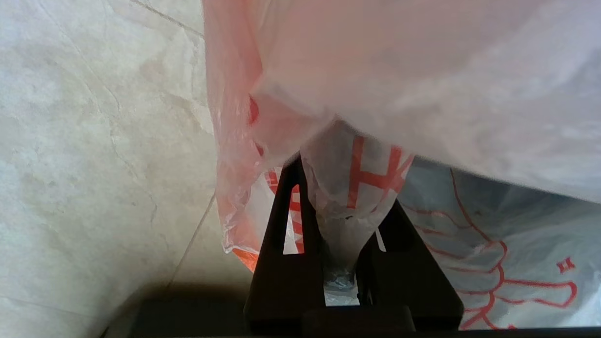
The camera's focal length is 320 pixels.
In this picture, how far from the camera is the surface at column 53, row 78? 349 millimeters from the camera.
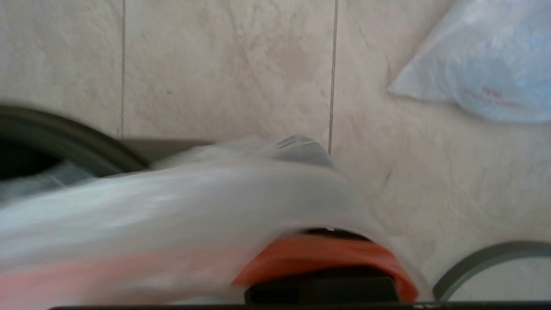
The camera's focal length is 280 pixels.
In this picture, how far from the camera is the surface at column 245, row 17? 374 millimeters from the camera.
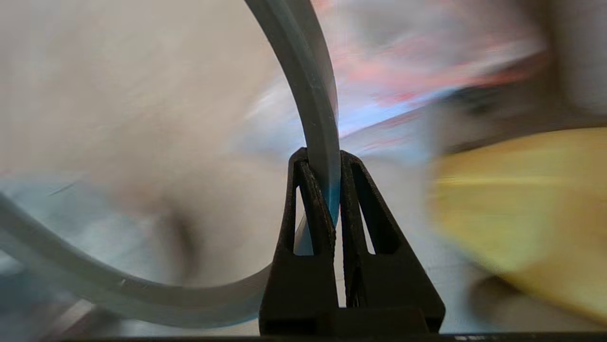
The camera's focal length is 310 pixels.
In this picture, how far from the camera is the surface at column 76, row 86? 576 millimeters from the camera.
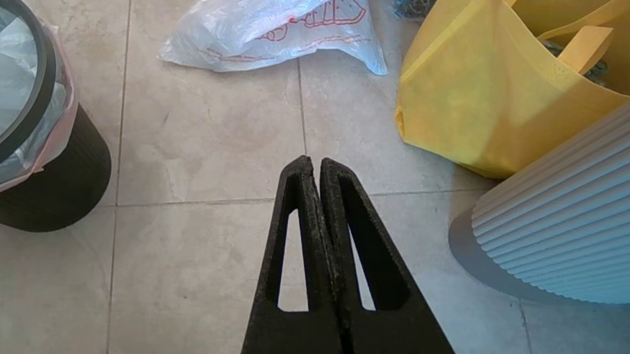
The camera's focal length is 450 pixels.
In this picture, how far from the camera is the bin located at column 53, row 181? 531 millimeters from the camera.
